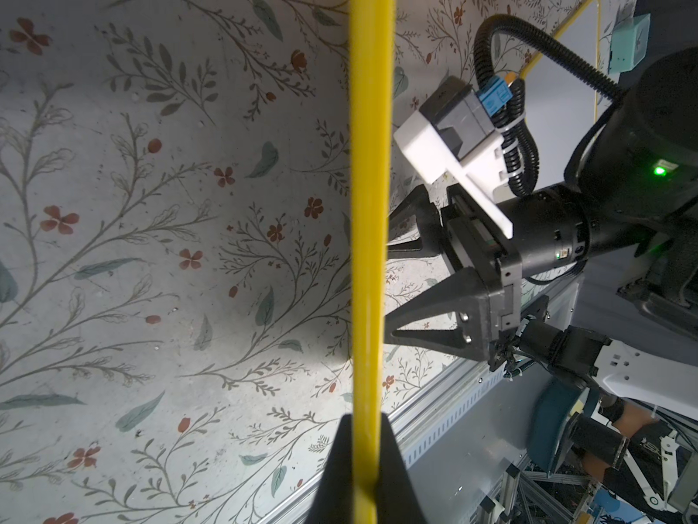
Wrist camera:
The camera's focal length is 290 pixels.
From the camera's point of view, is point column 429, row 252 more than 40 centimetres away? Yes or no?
No.
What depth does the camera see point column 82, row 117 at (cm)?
Approximately 15 centimetres.
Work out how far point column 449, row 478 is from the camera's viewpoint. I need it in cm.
The camera is 56 centimetres from point column 449, row 478.
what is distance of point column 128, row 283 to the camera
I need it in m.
I'd say 0.18 metres.
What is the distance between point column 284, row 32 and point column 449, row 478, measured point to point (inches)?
approx 27 inches
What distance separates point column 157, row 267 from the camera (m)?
Around 0.19 metres.
